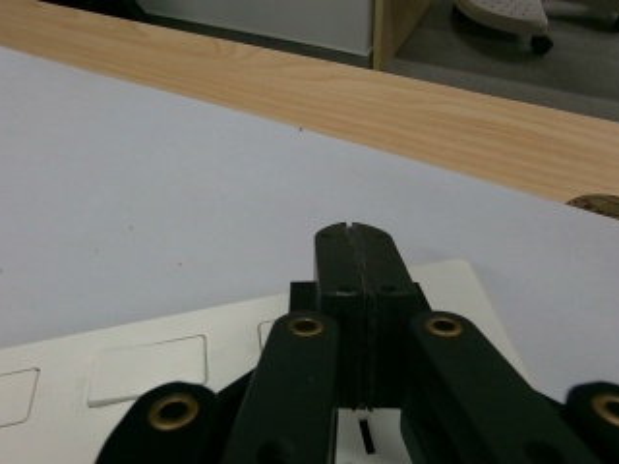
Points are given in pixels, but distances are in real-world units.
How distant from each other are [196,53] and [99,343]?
0.25m

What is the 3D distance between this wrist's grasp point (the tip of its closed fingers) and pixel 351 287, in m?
0.04

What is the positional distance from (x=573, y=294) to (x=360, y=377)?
0.10 metres

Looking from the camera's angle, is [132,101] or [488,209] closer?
[488,209]

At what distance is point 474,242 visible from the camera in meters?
0.16

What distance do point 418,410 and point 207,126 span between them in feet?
0.59

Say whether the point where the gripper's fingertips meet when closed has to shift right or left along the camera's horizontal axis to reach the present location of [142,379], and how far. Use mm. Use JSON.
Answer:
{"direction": "left", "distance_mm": 52}

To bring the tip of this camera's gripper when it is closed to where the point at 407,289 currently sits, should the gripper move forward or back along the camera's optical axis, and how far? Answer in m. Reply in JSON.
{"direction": "back", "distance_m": 0.037}

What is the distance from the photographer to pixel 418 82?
0.859ft

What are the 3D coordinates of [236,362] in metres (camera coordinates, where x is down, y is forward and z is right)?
(0.033, 0.107, -0.018)

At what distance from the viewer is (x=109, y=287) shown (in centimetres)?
15.5

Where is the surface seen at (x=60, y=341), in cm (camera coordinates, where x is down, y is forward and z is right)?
(3.0, 11.4, -6.8)

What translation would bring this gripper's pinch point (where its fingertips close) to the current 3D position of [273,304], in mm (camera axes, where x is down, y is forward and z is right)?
(14, 5, -20)

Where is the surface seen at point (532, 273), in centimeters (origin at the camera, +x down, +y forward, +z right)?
(1.5, 14.6, 7.8)

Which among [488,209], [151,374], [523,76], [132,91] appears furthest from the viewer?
[523,76]

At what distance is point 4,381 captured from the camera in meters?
0.11

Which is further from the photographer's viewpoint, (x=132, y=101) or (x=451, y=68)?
(x=451, y=68)

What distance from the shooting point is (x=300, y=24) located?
4.299 feet

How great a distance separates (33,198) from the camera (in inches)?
7.42

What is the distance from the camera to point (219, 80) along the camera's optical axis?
0.28 metres

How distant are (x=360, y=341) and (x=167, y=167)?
150 millimetres

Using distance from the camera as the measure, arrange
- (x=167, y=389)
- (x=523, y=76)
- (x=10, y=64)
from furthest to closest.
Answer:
1. (x=523, y=76)
2. (x=10, y=64)
3. (x=167, y=389)

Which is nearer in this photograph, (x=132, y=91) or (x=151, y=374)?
(x=151, y=374)

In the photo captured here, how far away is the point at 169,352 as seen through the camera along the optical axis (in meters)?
0.11

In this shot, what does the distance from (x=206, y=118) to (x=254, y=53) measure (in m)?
0.11

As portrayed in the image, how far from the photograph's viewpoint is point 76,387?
0.11 metres

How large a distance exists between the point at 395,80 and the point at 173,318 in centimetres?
21.3
